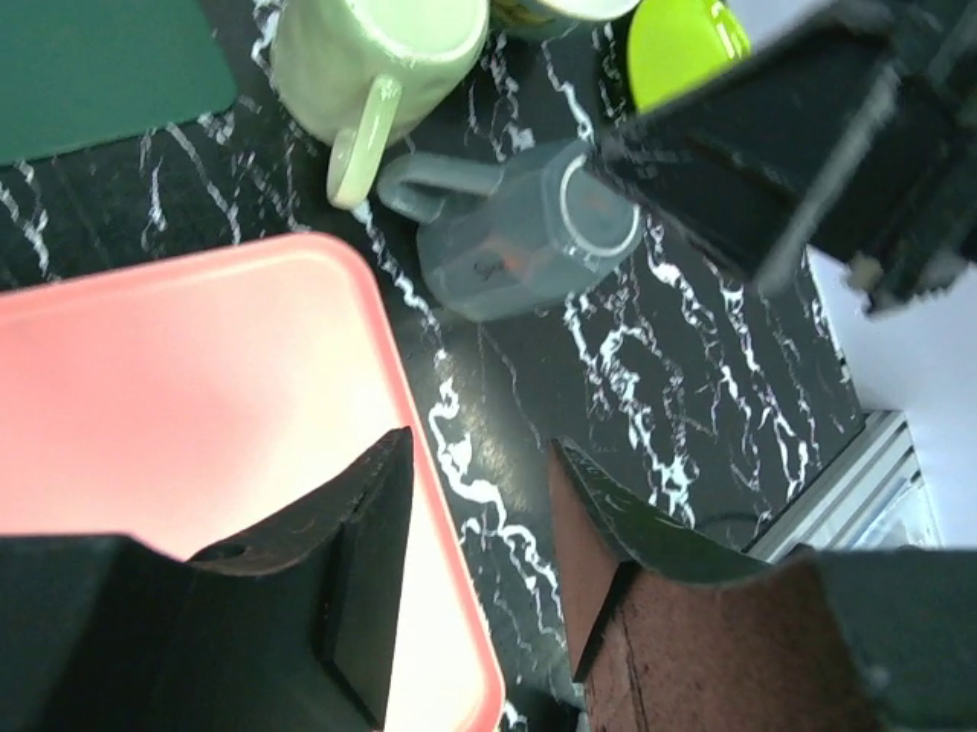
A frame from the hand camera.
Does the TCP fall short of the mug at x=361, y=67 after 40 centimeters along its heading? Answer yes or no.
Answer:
no
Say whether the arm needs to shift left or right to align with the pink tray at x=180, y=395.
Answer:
left
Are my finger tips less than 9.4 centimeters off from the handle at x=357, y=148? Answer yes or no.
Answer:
no
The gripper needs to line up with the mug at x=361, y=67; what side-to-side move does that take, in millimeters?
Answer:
55 millimeters left
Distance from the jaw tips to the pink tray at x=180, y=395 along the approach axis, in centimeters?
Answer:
8.9 centimeters
